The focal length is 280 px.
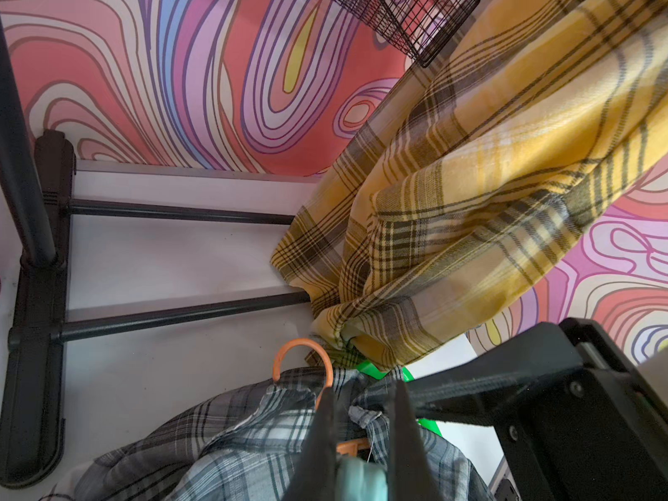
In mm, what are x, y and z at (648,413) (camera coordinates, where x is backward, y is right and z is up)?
(-100, 117, -57)

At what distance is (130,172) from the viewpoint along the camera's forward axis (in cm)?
48.2

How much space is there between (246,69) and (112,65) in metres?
0.18

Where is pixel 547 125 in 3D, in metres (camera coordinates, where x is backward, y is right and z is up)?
(-0.166, 0.131, 0.071)

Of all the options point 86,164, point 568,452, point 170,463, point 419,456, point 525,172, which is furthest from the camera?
point 86,164

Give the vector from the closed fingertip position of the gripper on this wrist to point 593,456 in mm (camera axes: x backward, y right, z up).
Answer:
(-17, 104, -31)

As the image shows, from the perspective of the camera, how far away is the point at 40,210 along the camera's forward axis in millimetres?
259

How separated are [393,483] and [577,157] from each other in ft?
0.67

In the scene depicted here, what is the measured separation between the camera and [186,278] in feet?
1.40

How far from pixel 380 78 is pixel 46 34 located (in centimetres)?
52.2

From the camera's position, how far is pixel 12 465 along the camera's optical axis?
0.24 metres

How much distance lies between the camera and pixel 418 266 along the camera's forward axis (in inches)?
9.65

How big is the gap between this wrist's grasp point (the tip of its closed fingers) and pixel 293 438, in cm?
13.9

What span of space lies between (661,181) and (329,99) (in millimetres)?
641

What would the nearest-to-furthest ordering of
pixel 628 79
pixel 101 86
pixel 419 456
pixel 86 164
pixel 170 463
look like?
pixel 419 456 < pixel 628 79 < pixel 170 463 < pixel 101 86 < pixel 86 164

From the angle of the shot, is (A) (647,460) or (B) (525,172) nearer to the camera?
(A) (647,460)

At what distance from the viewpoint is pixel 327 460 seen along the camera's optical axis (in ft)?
0.23

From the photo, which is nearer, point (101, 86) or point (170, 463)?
point (170, 463)

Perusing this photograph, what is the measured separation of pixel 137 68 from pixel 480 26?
44.2 centimetres

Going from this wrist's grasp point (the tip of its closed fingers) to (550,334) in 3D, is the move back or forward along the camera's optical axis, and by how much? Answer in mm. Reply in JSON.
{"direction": "forward", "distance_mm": 27}

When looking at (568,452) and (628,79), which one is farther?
(628,79)

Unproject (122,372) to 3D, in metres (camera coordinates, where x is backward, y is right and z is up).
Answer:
(-0.333, -0.242, -0.131)

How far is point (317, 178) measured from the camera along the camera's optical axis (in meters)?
0.75

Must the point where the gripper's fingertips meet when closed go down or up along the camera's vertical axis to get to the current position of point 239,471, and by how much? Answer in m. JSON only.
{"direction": "down", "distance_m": 0.089}

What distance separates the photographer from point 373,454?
228 mm

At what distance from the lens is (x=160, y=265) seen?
0.41 meters

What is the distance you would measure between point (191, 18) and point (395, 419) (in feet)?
1.62
